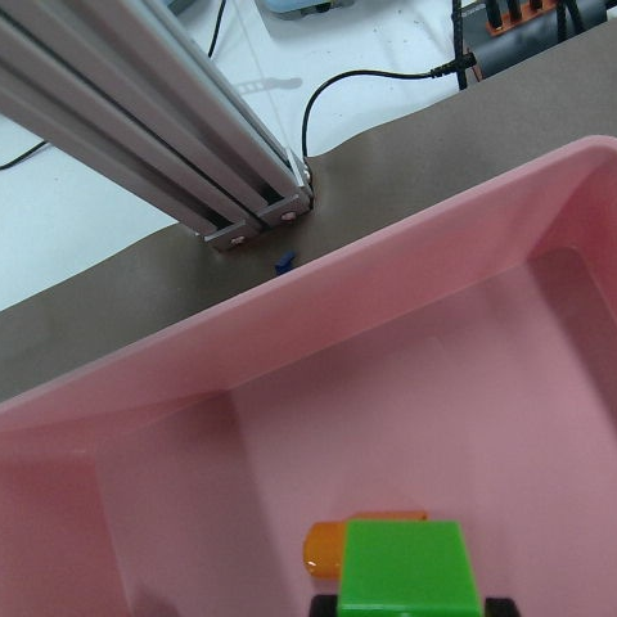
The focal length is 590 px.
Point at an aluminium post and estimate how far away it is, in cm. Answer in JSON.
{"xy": [145, 117], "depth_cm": 22.8}
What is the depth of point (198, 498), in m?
0.333
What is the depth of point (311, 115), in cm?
48.3
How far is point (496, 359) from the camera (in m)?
0.309
